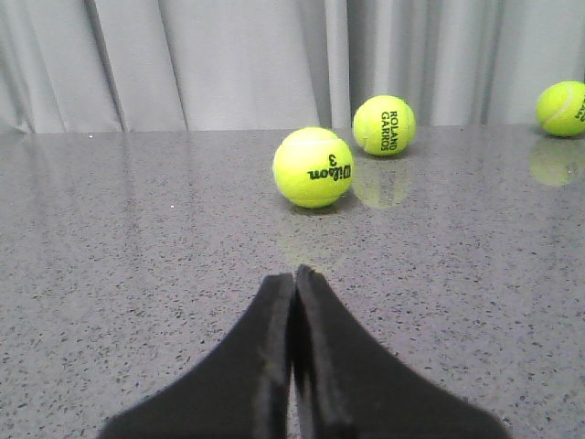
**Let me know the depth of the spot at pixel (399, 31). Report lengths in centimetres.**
59.3 centimetres.

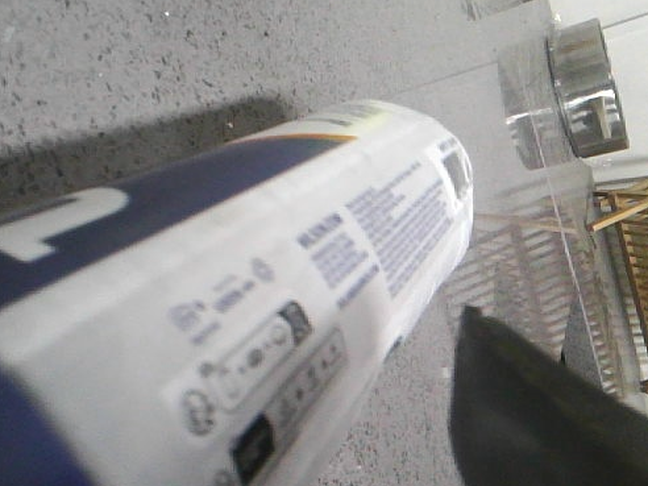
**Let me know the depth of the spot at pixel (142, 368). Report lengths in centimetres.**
9.1 centimetres.

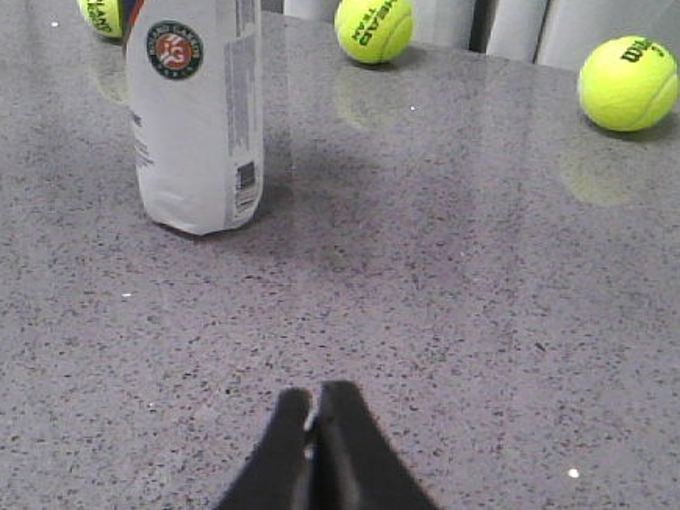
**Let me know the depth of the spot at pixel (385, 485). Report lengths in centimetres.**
8.4 centimetres.

